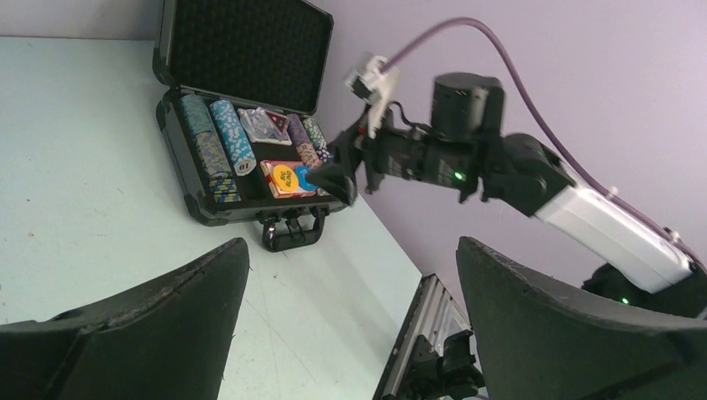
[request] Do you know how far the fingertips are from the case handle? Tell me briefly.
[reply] roughly 17.2in
